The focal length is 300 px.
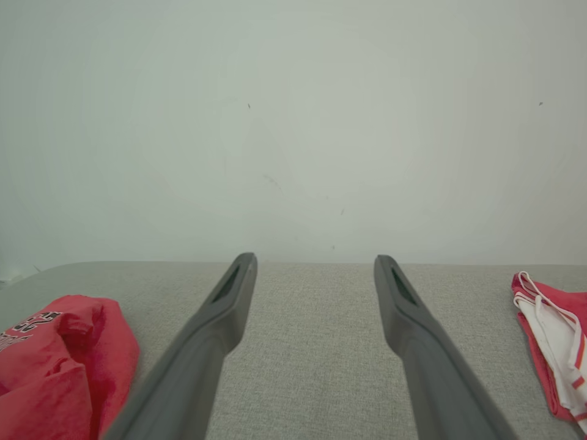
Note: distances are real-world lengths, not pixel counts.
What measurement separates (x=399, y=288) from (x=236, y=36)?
593mm

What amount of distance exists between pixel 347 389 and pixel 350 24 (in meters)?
0.534

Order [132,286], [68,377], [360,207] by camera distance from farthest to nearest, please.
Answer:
[360,207]
[132,286]
[68,377]

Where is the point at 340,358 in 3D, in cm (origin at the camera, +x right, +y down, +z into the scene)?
(4.1, 12.1, 26.0)

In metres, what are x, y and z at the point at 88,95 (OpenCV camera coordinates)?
(-0.436, -0.265, 0.661)

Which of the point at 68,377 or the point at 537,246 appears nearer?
the point at 68,377

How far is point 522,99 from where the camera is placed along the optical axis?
47.1 centimetres

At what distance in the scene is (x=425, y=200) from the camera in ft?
1.908

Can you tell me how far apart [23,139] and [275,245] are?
65.8 cm

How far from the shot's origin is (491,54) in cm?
45.6

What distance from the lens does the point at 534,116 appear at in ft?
1.562

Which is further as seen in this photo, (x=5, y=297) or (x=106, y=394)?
(x=5, y=297)

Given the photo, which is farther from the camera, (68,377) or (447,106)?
(447,106)

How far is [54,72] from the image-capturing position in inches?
25.85

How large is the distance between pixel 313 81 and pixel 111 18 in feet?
1.352

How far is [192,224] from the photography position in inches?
28.75

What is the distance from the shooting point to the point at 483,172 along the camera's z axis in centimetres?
53.4

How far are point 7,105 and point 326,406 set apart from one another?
0.938m

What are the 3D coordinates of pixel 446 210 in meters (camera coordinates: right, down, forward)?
(0.306, -0.019, 0.580)

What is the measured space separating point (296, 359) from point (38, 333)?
0.211 metres

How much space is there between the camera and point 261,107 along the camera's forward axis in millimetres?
586

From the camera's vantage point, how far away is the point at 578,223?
1.724 ft

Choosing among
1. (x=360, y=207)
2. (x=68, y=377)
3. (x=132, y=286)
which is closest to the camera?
(x=68, y=377)
